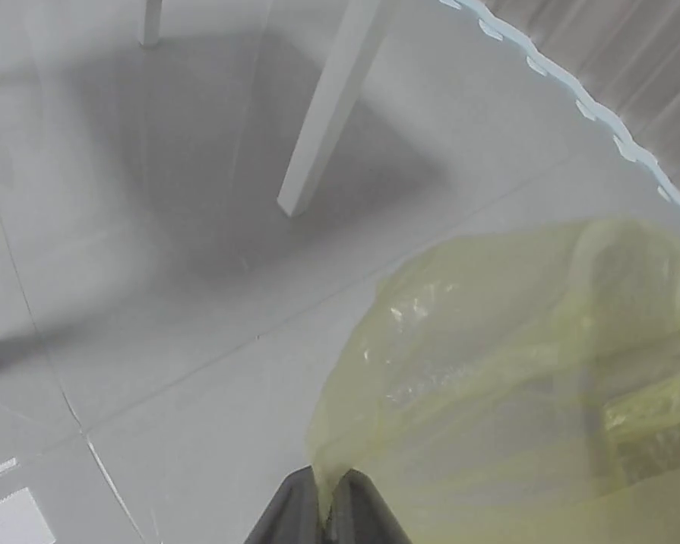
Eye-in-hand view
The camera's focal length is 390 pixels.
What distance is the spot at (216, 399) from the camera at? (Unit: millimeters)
294 mm
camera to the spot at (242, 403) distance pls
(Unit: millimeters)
300 mm
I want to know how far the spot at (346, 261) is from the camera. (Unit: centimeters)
41.4 cm
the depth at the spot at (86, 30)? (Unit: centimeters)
47.8 cm
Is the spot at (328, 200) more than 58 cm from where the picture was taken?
Nope
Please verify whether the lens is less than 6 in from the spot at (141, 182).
Nope
